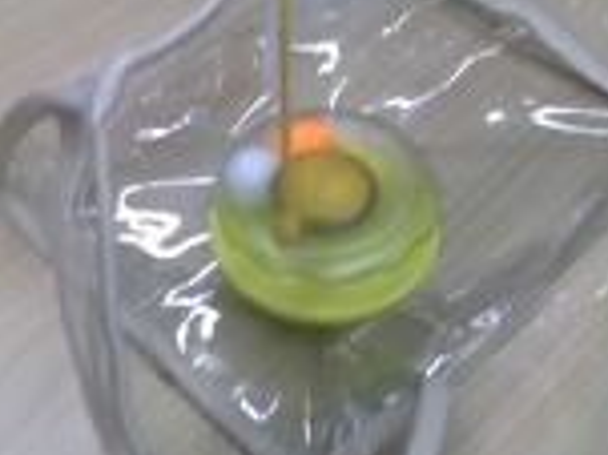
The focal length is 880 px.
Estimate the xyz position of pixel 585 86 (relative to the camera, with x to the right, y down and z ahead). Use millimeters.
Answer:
(128, -65, 441)

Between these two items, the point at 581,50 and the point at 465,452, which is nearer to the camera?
the point at 465,452

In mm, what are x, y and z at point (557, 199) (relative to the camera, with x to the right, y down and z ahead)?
(107, -12, 406)

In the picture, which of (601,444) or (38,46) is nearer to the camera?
(601,444)

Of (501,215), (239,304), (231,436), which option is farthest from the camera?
(501,215)

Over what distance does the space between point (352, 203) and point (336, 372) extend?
6.7cm

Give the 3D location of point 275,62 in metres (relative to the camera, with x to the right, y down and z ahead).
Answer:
(-0.016, -0.082, 0.441)

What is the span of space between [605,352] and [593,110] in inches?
4.82

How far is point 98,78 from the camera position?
0.208 meters

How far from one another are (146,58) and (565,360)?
0.225m

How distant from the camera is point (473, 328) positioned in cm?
36.4

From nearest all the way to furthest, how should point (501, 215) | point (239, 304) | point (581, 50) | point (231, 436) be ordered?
point (231, 436), point (239, 304), point (501, 215), point (581, 50)

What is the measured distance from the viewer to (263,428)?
33.6cm

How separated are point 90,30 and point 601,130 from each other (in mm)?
252

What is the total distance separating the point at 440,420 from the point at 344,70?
0.194 meters

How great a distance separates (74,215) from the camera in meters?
0.236

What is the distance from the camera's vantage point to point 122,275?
36.7cm

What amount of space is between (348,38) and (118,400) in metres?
0.288

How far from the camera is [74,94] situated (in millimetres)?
218

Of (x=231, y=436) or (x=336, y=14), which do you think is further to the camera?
(x=336, y=14)

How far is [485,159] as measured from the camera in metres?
0.416

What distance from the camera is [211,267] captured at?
1.222 feet

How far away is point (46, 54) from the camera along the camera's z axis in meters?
0.442
